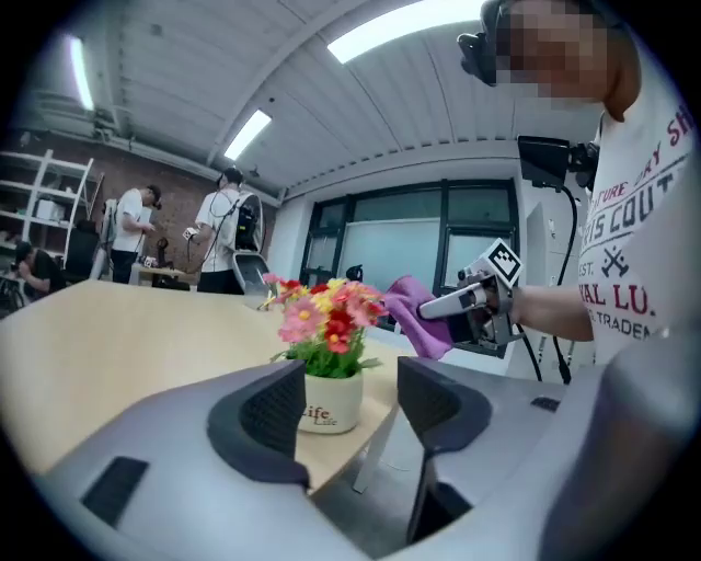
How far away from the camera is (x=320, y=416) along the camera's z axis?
0.166 m

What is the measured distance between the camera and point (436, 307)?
0.229 metres

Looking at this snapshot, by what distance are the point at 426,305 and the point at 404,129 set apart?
2391 mm

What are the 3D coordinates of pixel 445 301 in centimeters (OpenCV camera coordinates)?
(13.9, 3.2, 22.6)

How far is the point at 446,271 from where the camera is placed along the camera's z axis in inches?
77.79

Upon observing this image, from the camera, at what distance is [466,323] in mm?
246

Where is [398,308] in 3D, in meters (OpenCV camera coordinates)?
(0.071, 0.043, 0.244)

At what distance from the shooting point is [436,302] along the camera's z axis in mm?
230

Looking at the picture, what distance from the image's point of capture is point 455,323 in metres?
0.250

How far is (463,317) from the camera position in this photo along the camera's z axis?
0.244m

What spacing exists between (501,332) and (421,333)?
5.31 inches

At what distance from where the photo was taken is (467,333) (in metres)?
0.246

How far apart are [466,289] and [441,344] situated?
9.2 centimetres

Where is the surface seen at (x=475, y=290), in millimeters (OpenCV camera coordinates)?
(188, 16, 216)

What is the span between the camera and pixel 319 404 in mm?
166
